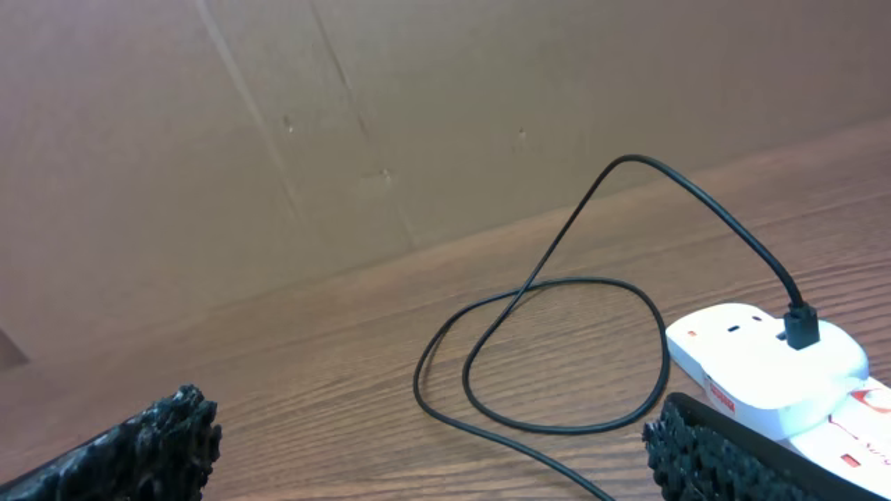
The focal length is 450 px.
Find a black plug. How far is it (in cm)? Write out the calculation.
Position in the image: (802, 327)
Edges: (798, 306), (805, 347)
Size in the image = sqrt((805 - 798)^2 + (347 - 306)^2) = 42 px
Real size: about 2.1 cm
Depth = focal length * real size / size in the image = 450 * 2.1 / 42 = 22.5 cm
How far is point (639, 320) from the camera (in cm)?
36.6
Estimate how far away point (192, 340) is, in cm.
66.9
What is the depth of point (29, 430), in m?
0.604
